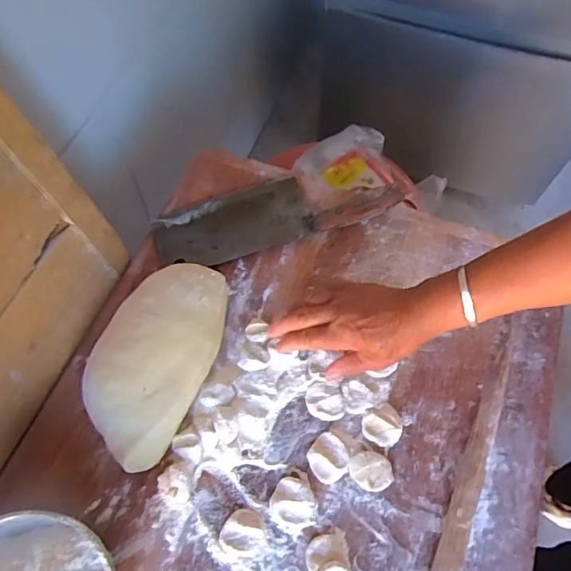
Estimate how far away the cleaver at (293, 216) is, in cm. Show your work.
Opposite edges: (160, 260), (401, 187)
Physical size ≈ 30.6 cm
Size in pixels = sqrt((401 - 160)^2 + (260 - 187)^2) = 252 px
Focal length ≈ 480 px
Depth = focal length * physical size / size in pixels = 480 * 30.6 / 252 = 58.3 cm
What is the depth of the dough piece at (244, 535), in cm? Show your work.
Opposite edges: (242, 508), (242, 557)
Physical size ≈ 4.4 cm
Size in pixels = 557 - 508 = 49 px
Depth = focal length * physical size / size in pixels = 480 * 4.4 / 49 = 43.1 cm
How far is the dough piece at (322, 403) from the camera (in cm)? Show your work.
Opposite edges: (324, 381), (324, 421)
Physical size ≈ 4.1 cm
Size in pixels = 421 - 381 = 40 px
Depth = focal length * physical size / size in pixels = 480 * 4.1 / 40 = 49.2 cm
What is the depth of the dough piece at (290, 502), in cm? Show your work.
Opposite edges: (292, 476), (292, 523)
Physical size ≈ 4.4 cm
Size in pixels = 523 - 476 = 47 px
Depth = focal length * physical size / size in pixels = 480 * 4.4 / 47 = 44.9 cm
